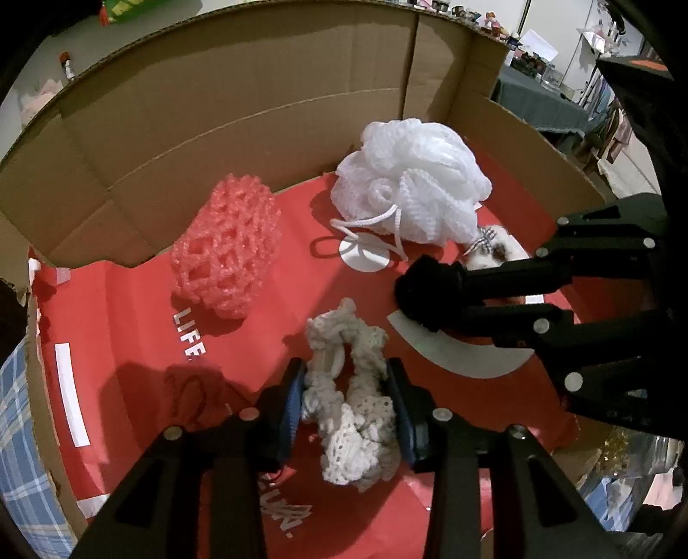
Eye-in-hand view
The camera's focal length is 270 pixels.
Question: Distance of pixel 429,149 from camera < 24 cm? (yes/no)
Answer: Yes

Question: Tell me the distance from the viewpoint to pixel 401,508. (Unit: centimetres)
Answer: I'd estimate 10.0 cm.

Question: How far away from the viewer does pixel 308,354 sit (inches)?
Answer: It's about 5.3 in away.

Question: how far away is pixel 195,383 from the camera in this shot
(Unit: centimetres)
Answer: Close to 9.4 cm.

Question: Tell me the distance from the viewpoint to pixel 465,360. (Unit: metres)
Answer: The camera is 0.136 m from pixel 465,360.

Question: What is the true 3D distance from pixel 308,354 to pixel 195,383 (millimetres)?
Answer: That's roughly 59 mm.

